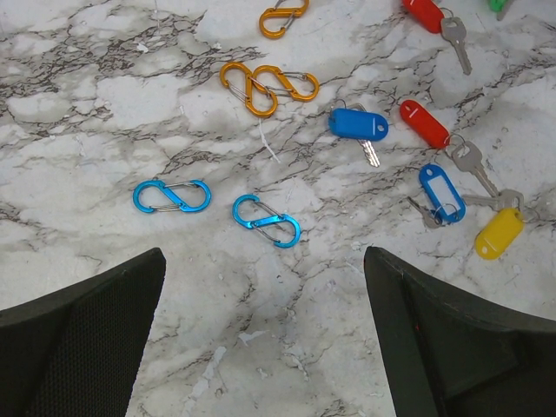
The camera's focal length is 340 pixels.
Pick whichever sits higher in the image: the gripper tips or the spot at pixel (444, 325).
The gripper tips.
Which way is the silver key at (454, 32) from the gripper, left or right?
Right.
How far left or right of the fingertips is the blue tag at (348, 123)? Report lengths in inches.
Right by 2 in.
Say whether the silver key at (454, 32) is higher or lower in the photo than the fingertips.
Higher.
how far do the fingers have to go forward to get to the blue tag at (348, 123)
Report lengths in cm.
13 cm.
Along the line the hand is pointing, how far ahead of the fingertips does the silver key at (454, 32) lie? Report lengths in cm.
22 cm.
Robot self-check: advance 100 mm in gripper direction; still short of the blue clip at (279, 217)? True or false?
False.
